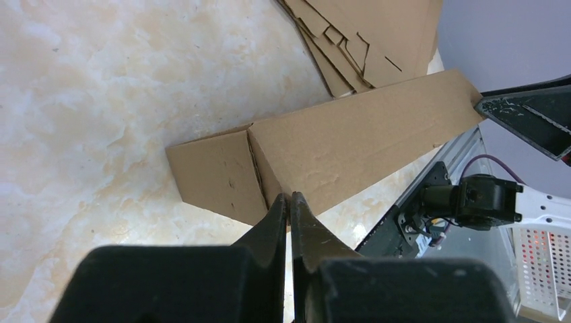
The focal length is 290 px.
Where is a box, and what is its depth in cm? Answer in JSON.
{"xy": [322, 151], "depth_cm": 17.9}
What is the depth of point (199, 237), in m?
0.32
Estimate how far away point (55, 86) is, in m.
0.25
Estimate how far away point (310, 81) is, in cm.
42.4
